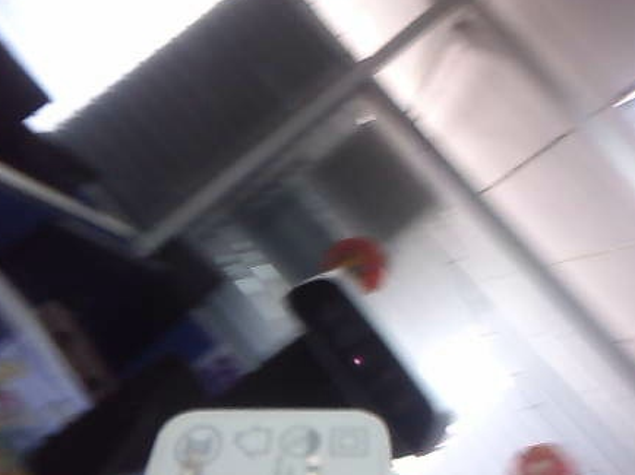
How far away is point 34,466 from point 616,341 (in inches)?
76.56

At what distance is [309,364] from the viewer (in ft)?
0.816

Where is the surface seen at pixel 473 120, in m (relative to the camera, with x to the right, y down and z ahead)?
(0.785, -0.590, 3.320)

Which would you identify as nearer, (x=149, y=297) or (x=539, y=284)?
(x=149, y=297)

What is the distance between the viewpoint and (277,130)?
1.994m

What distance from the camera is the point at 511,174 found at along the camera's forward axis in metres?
3.363

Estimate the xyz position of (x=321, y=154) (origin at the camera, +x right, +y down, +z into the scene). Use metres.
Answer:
(0.011, -0.257, 2.039)

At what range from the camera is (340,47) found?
82.26 inches

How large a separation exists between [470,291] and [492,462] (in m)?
0.486

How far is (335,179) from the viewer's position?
2.029 m

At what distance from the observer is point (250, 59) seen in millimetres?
2067

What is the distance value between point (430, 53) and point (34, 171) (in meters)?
1.509

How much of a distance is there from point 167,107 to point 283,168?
0.391m

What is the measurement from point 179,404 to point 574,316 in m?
1.898

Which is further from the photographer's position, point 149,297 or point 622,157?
point 622,157

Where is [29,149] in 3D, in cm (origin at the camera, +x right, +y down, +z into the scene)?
(-67.0, -20.5, 158.4)

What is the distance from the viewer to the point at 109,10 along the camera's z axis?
2066mm

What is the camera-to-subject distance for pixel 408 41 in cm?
204.6

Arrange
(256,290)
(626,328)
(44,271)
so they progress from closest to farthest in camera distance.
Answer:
(44,271) → (256,290) → (626,328)

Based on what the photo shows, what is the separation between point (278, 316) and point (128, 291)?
54.4 cm

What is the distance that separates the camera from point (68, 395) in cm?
61.6

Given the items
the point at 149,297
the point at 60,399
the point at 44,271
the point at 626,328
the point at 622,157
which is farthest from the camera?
the point at 626,328

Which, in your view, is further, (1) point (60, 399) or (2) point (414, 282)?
(2) point (414, 282)
